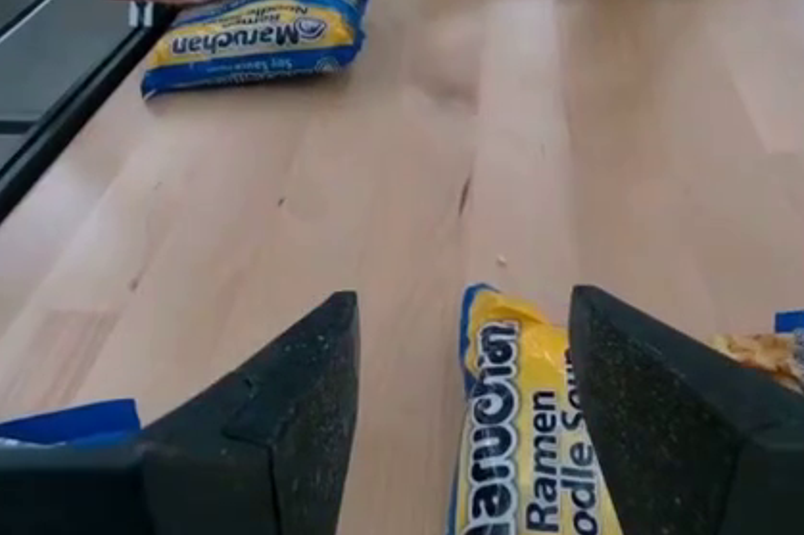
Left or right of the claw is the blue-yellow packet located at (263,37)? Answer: Left
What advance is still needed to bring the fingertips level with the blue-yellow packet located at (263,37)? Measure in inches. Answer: 11.2 in
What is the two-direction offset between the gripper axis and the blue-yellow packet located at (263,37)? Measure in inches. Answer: 3.6 in left, 1.1 in up
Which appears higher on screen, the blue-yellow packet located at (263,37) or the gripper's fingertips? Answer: The blue-yellow packet located at (263,37)
